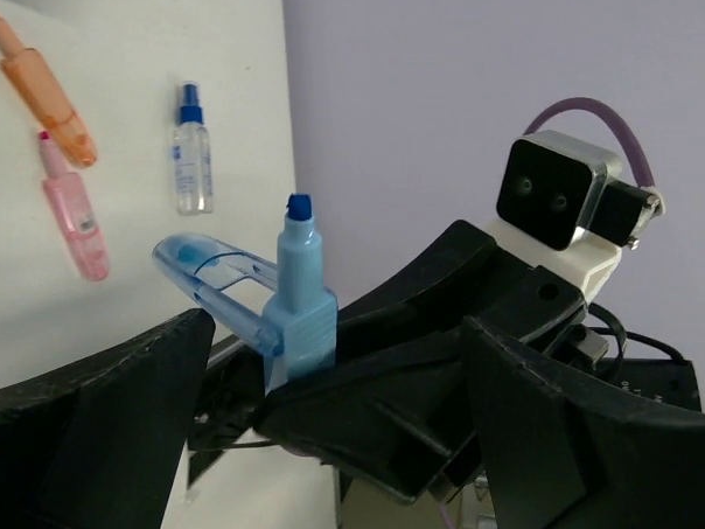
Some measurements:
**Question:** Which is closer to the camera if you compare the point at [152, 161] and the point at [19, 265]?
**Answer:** point at [19, 265]

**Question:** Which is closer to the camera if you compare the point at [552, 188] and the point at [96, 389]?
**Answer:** point at [96, 389]

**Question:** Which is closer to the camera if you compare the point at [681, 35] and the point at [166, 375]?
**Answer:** point at [166, 375]

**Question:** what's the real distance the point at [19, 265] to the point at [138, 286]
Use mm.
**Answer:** 112

